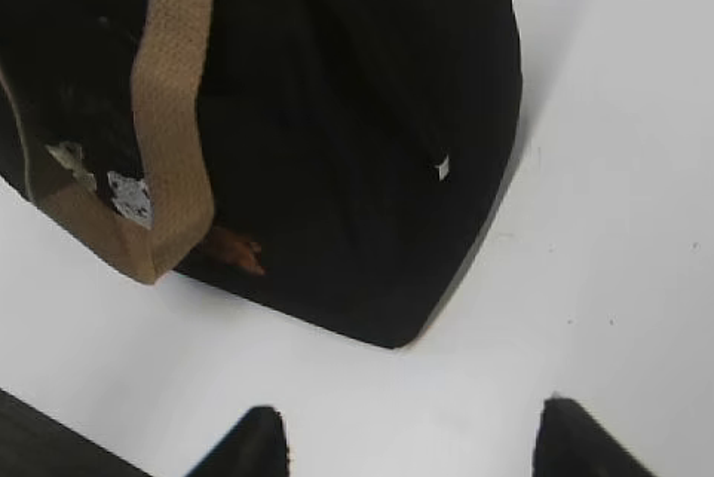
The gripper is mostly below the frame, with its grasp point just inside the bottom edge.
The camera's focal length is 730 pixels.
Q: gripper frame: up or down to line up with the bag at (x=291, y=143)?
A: up
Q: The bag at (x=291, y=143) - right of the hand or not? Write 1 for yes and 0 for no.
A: 0
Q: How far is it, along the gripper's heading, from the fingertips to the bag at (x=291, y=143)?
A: 0.136 m
